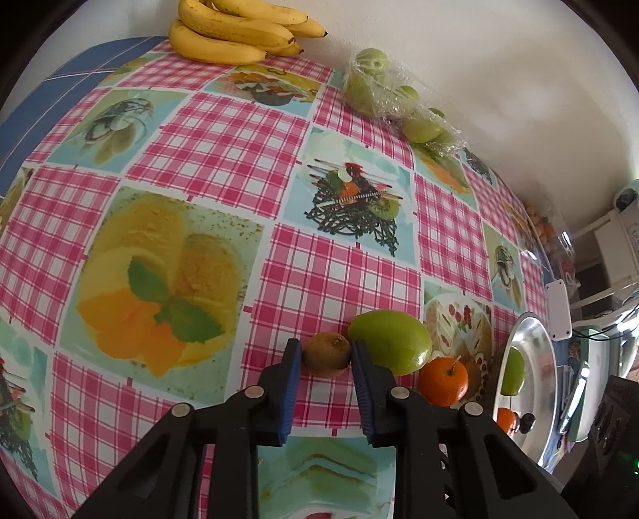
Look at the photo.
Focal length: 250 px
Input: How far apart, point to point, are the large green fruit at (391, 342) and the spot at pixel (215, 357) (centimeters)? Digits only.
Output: 9.6
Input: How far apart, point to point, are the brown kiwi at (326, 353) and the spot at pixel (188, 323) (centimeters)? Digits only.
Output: 7.7
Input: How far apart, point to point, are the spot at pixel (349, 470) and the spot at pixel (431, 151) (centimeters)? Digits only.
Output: 35.5
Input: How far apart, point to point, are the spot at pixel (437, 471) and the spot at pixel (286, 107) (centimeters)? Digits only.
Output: 27.9
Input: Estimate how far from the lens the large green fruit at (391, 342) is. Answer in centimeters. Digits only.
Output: 12.8
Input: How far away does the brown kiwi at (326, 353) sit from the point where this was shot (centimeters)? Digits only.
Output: 12.0
